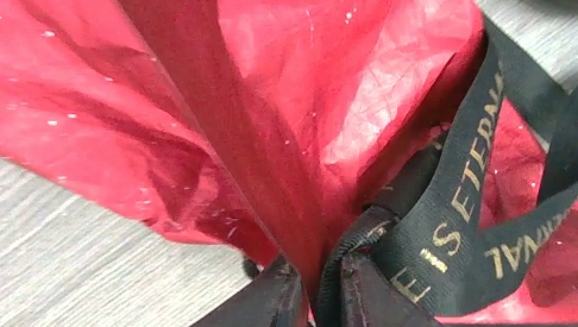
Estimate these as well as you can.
Input: Which is the closer of the two, the spot at pixel [278, 301] or the spot at pixel [544, 224]? Answer in JSON.
Output: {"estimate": "spot at pixel [278, 301]"}
Input: How much more distant from the viewpoint is the spot at pixel [576, 4] than the spot at pixel [366, 277] (centimetres)? A rough figure will do. Answer in JSON.
Output: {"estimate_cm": 12}
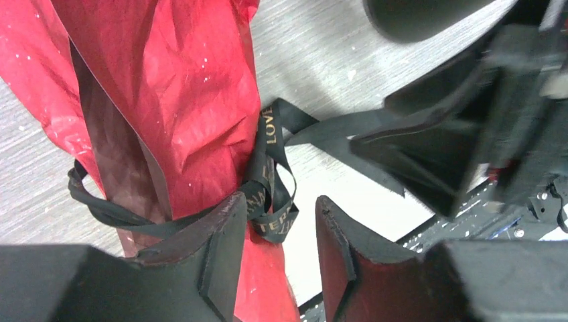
Input: Which is the closer of the two, the spot at pixel [312, 200] or the spot at pixel [78, 14]? Answer in JSON.
Output: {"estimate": "spot at pixel [78, 14]"}
Input: How much more distant from the viewpoint is the spot at pixel [30, 81] than the spot at pixel [526, 73] (centimetres)? A rough figure will do. Answer in JSON.
Output: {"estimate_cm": 12}
